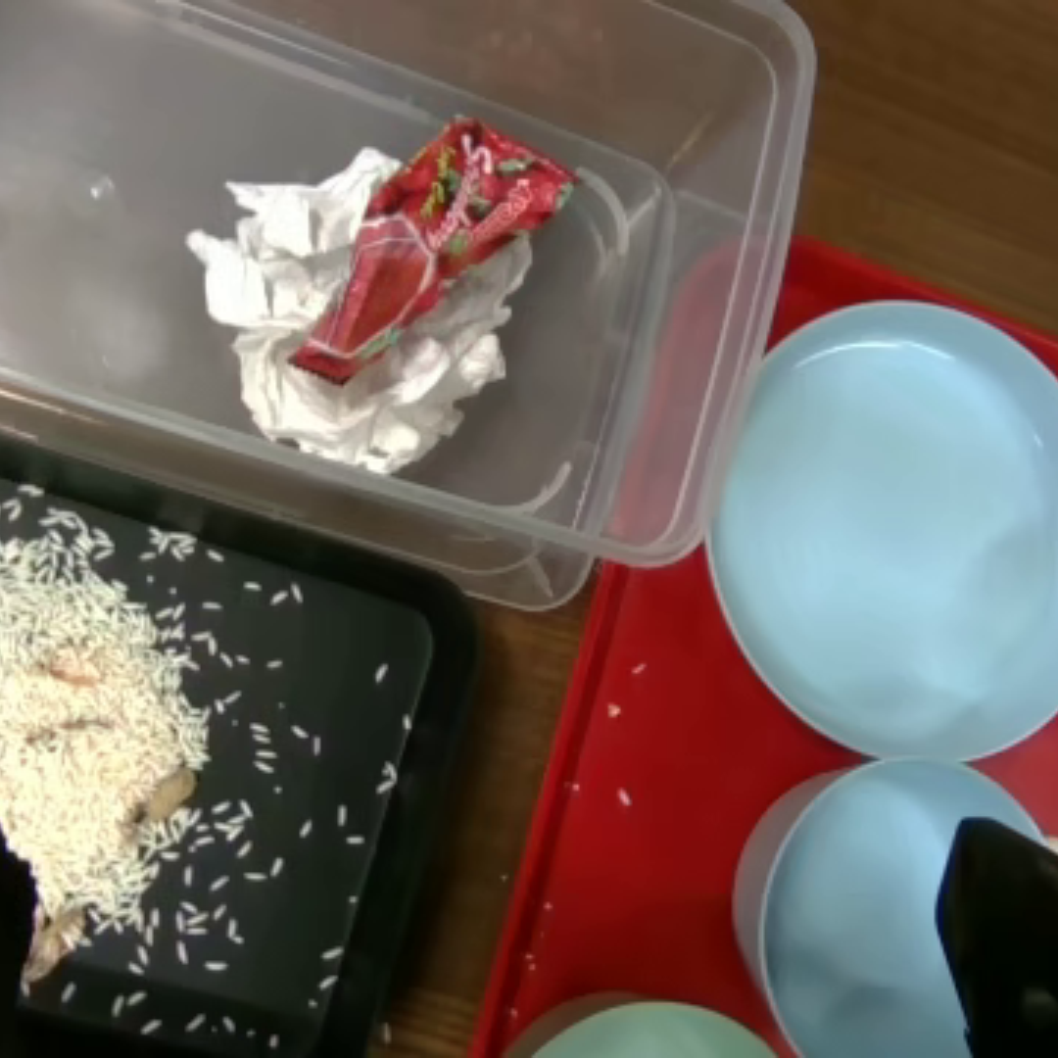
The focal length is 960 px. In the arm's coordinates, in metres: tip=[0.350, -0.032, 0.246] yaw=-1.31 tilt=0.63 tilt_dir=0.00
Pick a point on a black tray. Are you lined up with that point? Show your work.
Black tray: pixel (398, 794)
Where the gripper would land, going straight down: (350, 730)
Offset right in the image ≈ 0.018 m
Offset up in the image ≈ -0.022 m
Image right, in the arm's axes = (cos(yaw), sin(yaw)) = (cos(-1.31), sin(-1.31)) = (0.258, -0.966)
Image up, in the arm's axes = (-sin(yaw), cos(yaw)) = (0.966, 0.258)
Move = offset right × image right + offset up × image up = 0.018 × (0.258, -0.966) + (-0.022) × (0.966, 0.258) = (-0.017, -0.023) m
Goal = tip + move = (0.350, -0.032) + (-0.017, -0.023) = (0.333, -0.055) m
Distance to move = √((-0.017)² + (-0.023)²) = 0.029 m
Lined up (within 0.02 m)? 0.029 ≥ 0.02, so no
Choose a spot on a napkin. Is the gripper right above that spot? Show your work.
Napkin: pixel (277, 280)
Where the gripper would land, going straight down: (350, 730)
Offset right in the image ≈ -0.030 m
Offset up in the image ≈ 0.147 m
Image right, in the arm's axes = (cos(yaw), sin(yaw)) = (cos(-1.31), sin(-1.31)) = (0.258, -0.966)
Image up, in the arm's axes = (-sin(yaw), cos(yaw)) = (0.966, 0.258)
Move = offset right × image right + offset up × image up = -0.030 × (0.258, -0.966) + 0.147 × (0.966, 0.258) = (0.134, 0.067) m
Goal = tip + move = (0.350, -0.032) + (0.134, 0.067) = (0.484, 0.035) m
Distance to move = √(0.134² + 0.067²) = 0.150 m
Lined up (within 0.02 m)? 0.150 ≥ 0.02, so no
